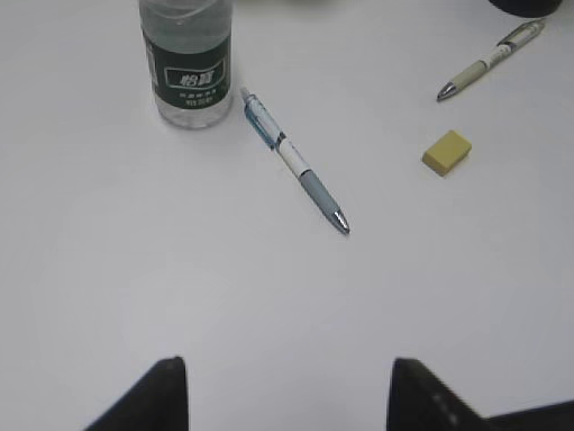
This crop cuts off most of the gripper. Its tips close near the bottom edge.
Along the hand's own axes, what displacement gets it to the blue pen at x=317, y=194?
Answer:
0.026m to the right, 0.028m down and 0.284m forward
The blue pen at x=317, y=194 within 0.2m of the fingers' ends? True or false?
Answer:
false
